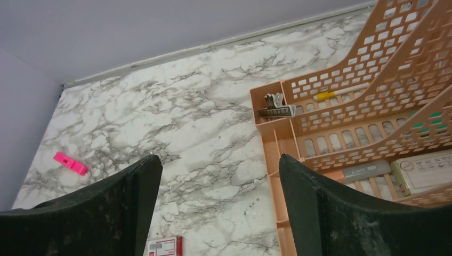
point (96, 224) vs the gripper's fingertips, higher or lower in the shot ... Lower
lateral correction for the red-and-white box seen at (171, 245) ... Left
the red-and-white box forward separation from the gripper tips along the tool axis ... 3.2 centimetres
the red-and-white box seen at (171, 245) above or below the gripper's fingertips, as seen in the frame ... Below
